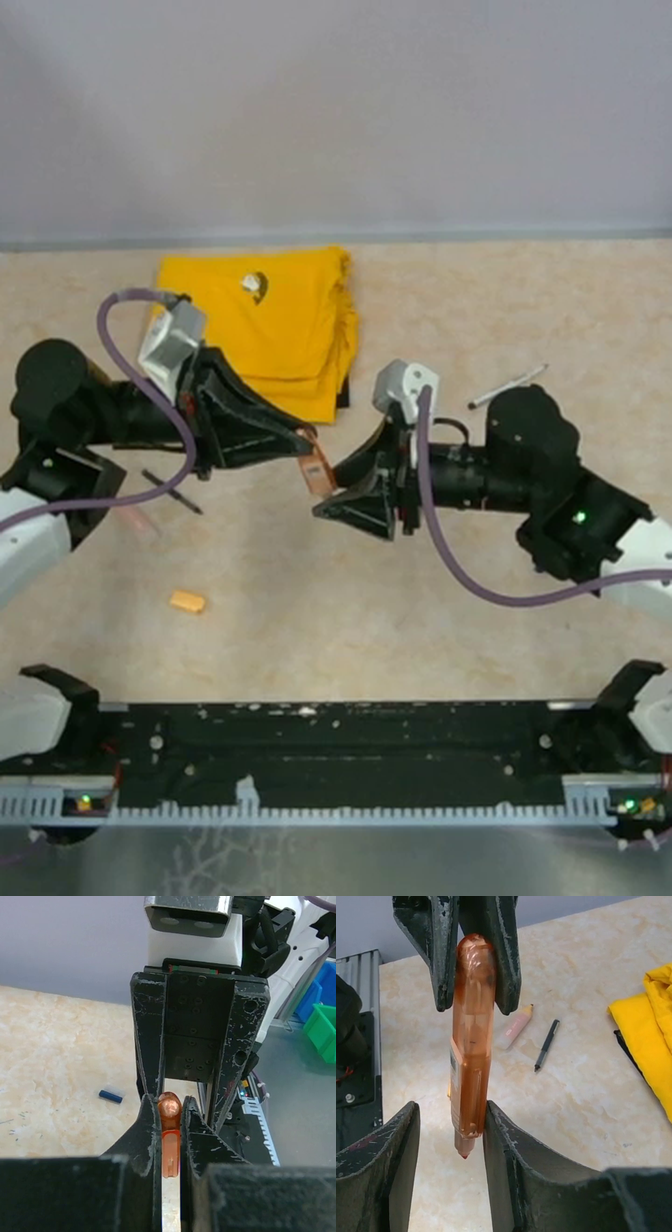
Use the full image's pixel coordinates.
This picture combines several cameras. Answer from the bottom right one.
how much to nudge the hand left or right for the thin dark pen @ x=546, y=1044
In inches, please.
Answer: 5.5 to the right
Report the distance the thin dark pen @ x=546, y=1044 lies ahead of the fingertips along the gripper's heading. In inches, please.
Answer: 9.7
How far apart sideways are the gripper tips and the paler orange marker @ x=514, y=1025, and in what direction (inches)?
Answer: 3.7 to the right
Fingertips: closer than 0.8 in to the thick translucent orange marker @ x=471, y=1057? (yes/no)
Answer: No
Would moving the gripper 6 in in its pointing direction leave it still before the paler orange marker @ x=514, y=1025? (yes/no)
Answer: Yes
